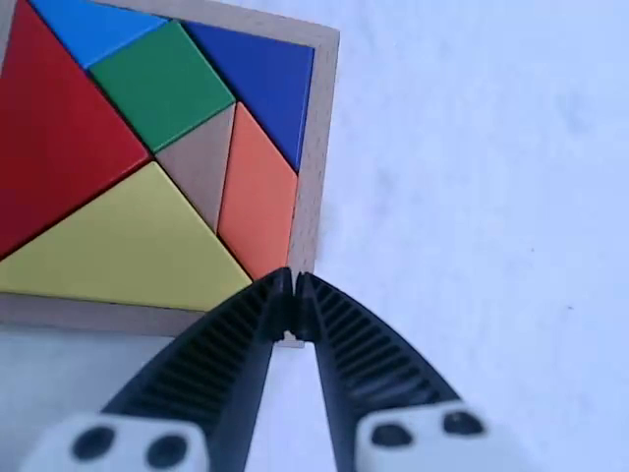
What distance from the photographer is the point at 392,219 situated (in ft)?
0.58

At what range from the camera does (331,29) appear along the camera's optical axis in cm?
18.1

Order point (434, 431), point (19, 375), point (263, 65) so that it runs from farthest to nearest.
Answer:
point (263, 65) > point (19, 375) > point (434, 431)

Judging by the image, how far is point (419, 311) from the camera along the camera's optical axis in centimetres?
17.4

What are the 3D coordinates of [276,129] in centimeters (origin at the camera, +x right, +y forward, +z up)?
(-1.2, 17.0, 3.8)

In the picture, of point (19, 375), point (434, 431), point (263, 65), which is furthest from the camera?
point (263, 65)

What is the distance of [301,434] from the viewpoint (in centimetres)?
15.8

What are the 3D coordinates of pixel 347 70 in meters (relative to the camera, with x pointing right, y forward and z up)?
(0.016, 0.186, 0.066)

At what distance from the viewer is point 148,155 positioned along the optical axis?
0.16 m

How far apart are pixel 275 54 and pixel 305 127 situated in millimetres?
31

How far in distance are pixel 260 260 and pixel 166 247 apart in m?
0.03

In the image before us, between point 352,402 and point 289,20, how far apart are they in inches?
5.90

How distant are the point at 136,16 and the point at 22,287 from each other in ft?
0.34

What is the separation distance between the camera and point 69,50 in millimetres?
160

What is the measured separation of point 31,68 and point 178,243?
81 mm

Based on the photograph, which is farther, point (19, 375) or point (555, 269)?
point (555, 269)

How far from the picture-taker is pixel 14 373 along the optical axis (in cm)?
14.5

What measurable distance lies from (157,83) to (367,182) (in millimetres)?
87

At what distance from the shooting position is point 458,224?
18.4 centimetres

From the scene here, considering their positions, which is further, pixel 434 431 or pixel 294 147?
pixel 294 147

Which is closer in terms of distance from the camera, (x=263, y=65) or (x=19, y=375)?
(x=19, y=375)

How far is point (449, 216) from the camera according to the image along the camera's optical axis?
18.3 centimetres

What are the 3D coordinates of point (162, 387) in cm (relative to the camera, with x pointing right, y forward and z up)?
(-2.9, 8.8, -3.1)
